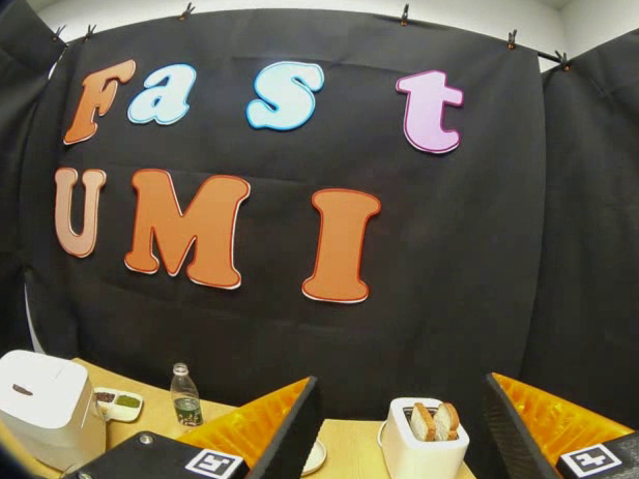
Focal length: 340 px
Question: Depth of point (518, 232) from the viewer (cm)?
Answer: 75.4

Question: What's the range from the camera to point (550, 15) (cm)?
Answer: 114.1

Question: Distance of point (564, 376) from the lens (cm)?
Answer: 56.2

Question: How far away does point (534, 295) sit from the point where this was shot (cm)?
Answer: 74.7

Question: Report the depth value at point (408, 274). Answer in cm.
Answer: 78.3

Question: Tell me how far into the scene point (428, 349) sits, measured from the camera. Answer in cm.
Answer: 77.9

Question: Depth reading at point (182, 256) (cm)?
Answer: 82.7

